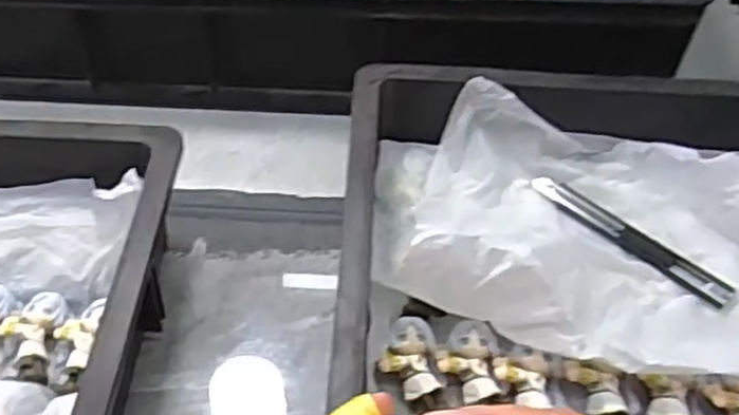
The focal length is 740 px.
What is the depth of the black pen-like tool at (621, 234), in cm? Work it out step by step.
Edges: (534, 179), (733, 303)
True size across the view ≈ 15.3 cm
Apparent size = sqrt((733 - 534)^2 + (303 - 179)^2) = 234 px
Depth = focal length * true size / apparent size = 740 * 15.3 / 234 = 48.4 cm
